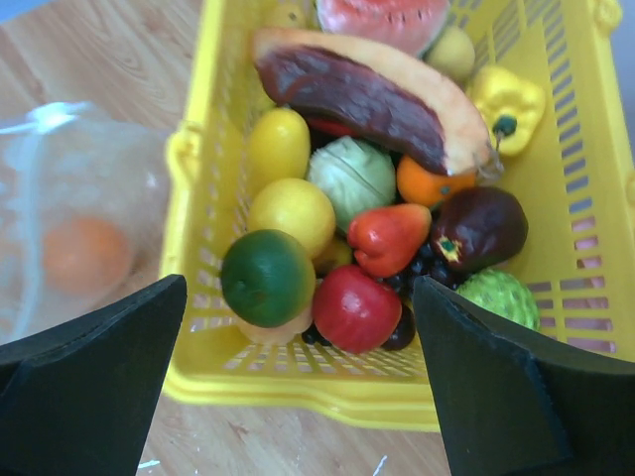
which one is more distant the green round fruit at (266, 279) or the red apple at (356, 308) The red apple.
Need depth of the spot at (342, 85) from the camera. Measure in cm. About 36.3 centimeters.
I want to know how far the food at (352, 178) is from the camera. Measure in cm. About 36.6 centimeters.
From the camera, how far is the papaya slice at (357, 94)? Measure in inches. About 14.1 inches.
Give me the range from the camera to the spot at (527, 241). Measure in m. About 0.355 meters.
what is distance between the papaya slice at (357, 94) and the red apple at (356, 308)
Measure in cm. About 19.6 centimeters.
